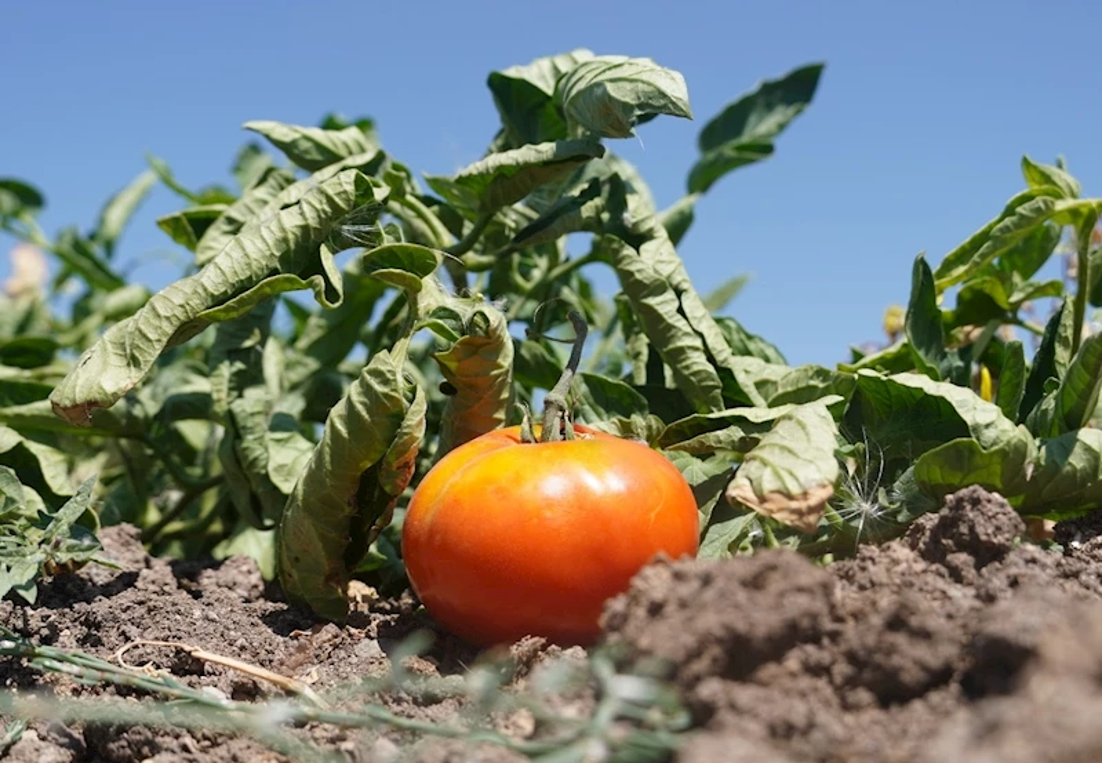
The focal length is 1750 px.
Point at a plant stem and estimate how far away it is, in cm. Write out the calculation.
Location: (1082, 279)
Endpoints: (1073, 355), (1088, 215)
Span in pixels = sqrt((1088 - 1073)^2 + (355 - 215)^2) = 141 px
True span ≈ 4.1 cm
Distance = focal length * true span / span in pixels = 1750 * 4.1 / 141 = 50.9 cm
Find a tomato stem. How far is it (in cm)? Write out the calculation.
Location: (563, 387)
Endpoints: (549, 442), (581, 313)
Span in pixels = sqrt((581 - 549)^2 + (442 - 313)^2) = 133 px
True span ≈ 3.5 cm
Distance = focal length * true span / span in pixels = 1750 * 3.5 / 133 = 46.1 cm
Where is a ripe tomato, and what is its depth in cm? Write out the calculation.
Location: (542, 533)
Endpoints: (407, 569), (691, 491)
Span in pixels = sqrt((691 - 407)^2 + (569 - 491)^2) = 295 px
True span ≈ 7.3 cm
Distance = focal length * true span / span in pixels = 1750 * 7.3 / 295 = 43.3 cm
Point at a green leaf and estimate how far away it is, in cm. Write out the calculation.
Location: (213, 294)
Endpoints: (55, 404), (373, 184)
Span in pixels = sqrt((373 - 55)^2 + (404 - 184)^2) = 387 px
True span ≈ 10.5 cm
Distance = focal length * true span / span in pixels = 1750 * 10.5 / 387 = 47.5 cm
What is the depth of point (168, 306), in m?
0.470
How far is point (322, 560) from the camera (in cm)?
47.8
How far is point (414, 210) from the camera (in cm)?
56.6
